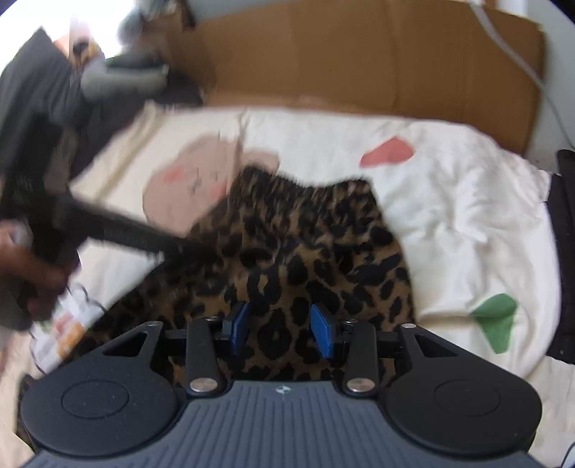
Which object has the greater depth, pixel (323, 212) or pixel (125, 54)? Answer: Pixel (125, 54)
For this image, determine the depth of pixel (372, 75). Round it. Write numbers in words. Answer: Fourteen inches
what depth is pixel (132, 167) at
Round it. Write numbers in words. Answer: Sixteen inches
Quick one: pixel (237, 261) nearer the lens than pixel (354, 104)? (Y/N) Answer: Y
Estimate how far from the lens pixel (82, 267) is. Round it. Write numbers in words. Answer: Eleven inches
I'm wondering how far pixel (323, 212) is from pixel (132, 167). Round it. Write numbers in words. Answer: Fifteen inches
